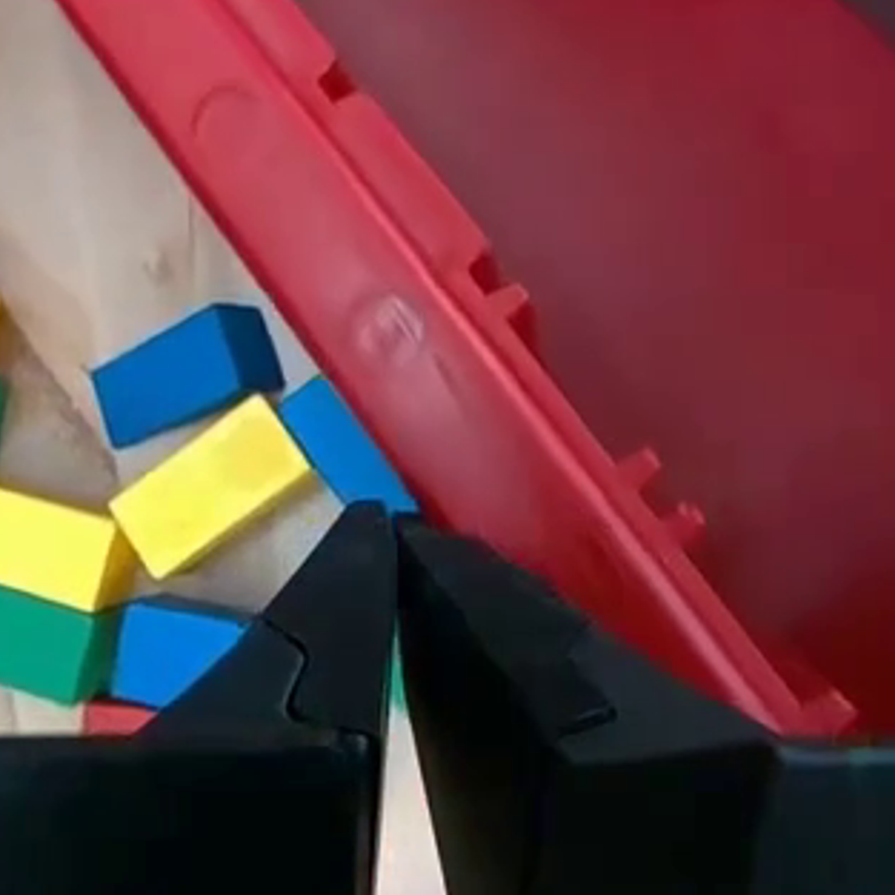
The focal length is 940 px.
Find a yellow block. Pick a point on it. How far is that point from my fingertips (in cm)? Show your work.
Where the fingertips would meet: pixel (409, 548), depth ≈ 10.9 cm
Yellow block: pixel (235, 467), depth ≈ 28.6 cm
Forward = object depth - fingertip depth = 28.6 - 10.9 = 17.7 cm
Right of the fingertips ≈ -3.6 cm
Down from the fingertips ≈ 0.5 cm
Straight-line distance = √(forward² + right² + down²) = √(17.7² + (-3.6)² + 0.5²) = 18.1 cm
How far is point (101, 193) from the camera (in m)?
0.345
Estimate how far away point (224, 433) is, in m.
0.288
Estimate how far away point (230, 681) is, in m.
0.065
